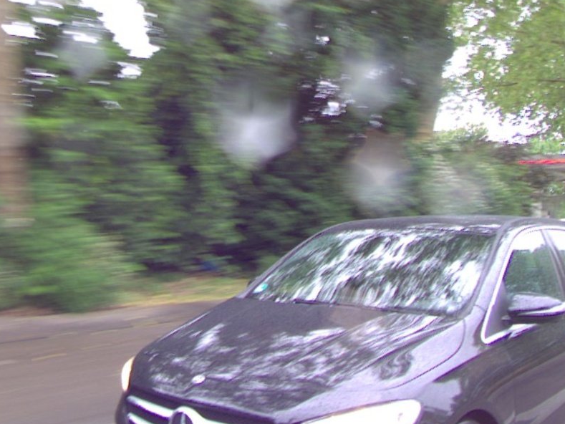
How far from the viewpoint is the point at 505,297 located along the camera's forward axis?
4.72 meters

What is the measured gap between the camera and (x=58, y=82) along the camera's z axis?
376 inches

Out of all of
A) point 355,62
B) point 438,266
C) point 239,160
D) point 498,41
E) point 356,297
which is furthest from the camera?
point 498,41

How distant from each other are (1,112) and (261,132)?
5.63m

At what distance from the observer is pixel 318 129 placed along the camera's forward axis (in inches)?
532

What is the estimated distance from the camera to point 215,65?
12512 mm

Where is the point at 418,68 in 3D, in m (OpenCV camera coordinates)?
(2.64, -2.76, 15.06)

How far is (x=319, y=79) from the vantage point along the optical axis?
49.5ft

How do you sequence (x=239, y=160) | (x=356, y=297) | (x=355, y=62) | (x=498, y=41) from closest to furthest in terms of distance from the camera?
1. (x=356, y=297)
2. (x=239, y=160)
3. (x=355, y=62)
4. (x=498, y=41)

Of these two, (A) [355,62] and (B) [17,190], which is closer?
(B) [17,190]

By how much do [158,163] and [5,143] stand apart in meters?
3.05

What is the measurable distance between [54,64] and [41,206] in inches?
81.0

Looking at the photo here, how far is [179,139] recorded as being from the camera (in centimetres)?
1303

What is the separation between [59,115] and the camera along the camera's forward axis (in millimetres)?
10104

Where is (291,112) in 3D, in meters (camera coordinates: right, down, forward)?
(0.16, -1.99, 15.18)

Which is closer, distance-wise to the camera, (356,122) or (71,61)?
(71,61)

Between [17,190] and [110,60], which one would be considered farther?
[110,60]

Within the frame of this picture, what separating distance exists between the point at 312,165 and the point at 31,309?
782cm

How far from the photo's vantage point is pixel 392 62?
14309mm

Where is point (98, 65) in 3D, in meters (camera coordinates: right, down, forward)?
(-2.66, -2.06, 10.06)

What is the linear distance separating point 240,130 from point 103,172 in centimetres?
267

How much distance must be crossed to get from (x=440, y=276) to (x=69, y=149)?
21.6 ft

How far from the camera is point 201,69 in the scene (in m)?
11.9
